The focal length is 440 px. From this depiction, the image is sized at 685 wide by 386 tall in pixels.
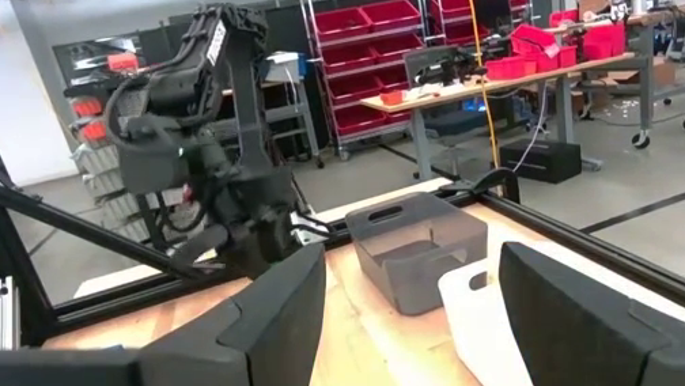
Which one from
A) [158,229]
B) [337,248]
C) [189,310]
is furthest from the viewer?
[158,229]

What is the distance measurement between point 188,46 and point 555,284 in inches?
22.01

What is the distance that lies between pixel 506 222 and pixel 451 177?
246.7 cm

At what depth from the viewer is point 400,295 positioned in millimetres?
509

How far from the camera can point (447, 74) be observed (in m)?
2.651

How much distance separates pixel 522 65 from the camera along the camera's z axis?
255.4 centimetres

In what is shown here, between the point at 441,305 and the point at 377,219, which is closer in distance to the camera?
the point at 441,305

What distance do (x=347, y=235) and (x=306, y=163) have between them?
3.435 m

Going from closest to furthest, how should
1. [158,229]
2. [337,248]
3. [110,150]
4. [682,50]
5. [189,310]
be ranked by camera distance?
[189,310], [337,248], [110,150], [158,229], [682,50]

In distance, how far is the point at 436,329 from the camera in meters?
0.484

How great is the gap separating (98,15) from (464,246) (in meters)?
5.229

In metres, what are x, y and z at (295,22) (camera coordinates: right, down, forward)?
(-0.389, -1.433, 3.679)

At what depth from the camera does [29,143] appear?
4.731 meters

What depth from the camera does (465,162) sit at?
131.53 inches

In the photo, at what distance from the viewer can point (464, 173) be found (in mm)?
3136

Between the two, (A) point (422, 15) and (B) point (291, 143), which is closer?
(A) point (422, 15)

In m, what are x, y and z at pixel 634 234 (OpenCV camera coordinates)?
(1.392, 0.199, 2.004)

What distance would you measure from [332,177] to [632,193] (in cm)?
214.9

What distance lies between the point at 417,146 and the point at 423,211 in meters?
2.322

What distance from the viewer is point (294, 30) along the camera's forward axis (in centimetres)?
369.8

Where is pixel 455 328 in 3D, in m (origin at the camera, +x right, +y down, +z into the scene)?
(0.109, 0.129, 0.415)

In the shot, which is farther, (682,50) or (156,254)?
(682,50)

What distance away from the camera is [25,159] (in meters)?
4.766
